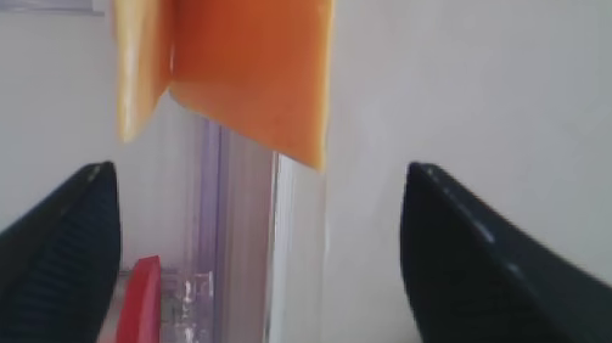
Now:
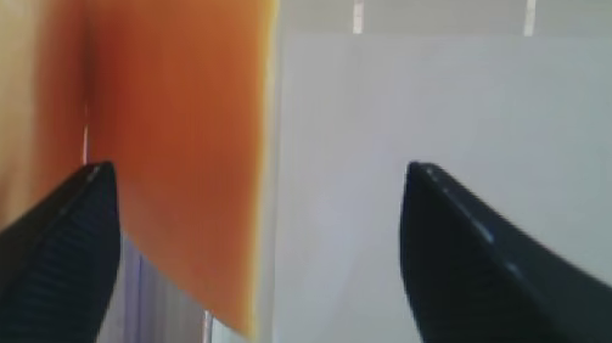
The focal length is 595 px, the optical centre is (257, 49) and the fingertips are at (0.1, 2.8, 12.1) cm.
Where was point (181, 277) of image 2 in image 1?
[258, 131]
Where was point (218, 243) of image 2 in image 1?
[292, 93]
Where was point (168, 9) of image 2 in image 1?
out of view
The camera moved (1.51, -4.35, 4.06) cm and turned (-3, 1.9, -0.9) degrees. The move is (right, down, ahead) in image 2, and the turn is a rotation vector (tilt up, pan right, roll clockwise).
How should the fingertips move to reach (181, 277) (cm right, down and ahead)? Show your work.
In image 1: (258, 131)
Lens distortion: small
Without the rotation = (258, 131) rotated by (3, -1.9, 0.9) degrees = (237, 99)
Shift in y = 99 - 277 = -178 px
Pixels from centre = 99 - 49 = 50 px
Depth = (focal length * move down - pixels from centre * move ahead) / shift = (595 * (-4.35) - 50 * 4.06) / (-178) = (-2588.25 - 203) / (-178) = -2791.25 / (-178) = 15.7 cm
Right of the camera = (x - centre x) * depth / focal length = (181 - 257) * 15.7 / 595 = -2.0 cm
Down from the camera = (y - centre y) * depth / focal length = (277 - 49) * 15.7 / 595 = 6.0 cm
From the fingertips = (right, down, depth) - fingertips = (-2.0, 6.0, 15.7) - (0.1, 2.8, 12.1) = (-2.1, 3.2, 3.6) cm
Would closing now pinch that exact spot? no
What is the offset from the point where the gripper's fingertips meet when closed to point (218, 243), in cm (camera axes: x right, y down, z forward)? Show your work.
In image 1: (292, 93)
Lens distortion: small
Without the rotation = (292, 93) rotated by (3, -1.9, 0.9) degrees = (272, 62)
Shift in y = 62 - 243 = -181 px
Pixels from centre = 62 - 49 = 13 px
Depth = (focal length * move down - pixels from centre * move ahead) / shift = (595 * (-4.35) - 13 * 4.06) / (-181) = (-2588.25 - 52.78) / (-181) = -2641.03 / (-181) = 14.6 cm
Right of the camera = (x - centre x) * depth / focal length = (218 - 257) * 14.6 / 595 = -1.0 cm
Down from the camera = (y - centre y) * depth / focal length = (243 - 49) * 14.6 / 595 = 4.8 cm
From the fingertips = (right, down, depth) - fingertips = (-1.0, 4.8, 14.6) - (0.1, 2.8, 12.1) = (-1.1, 2.0, 2.5) cm
Would closing now pinch that exact spot? no
